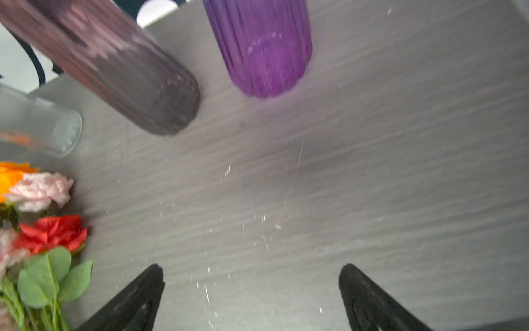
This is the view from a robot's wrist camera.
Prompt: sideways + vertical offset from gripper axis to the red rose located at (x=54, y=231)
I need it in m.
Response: left 0.271 metres, then down 0.099 metres

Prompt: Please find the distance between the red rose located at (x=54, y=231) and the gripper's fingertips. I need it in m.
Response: 0.316 metres

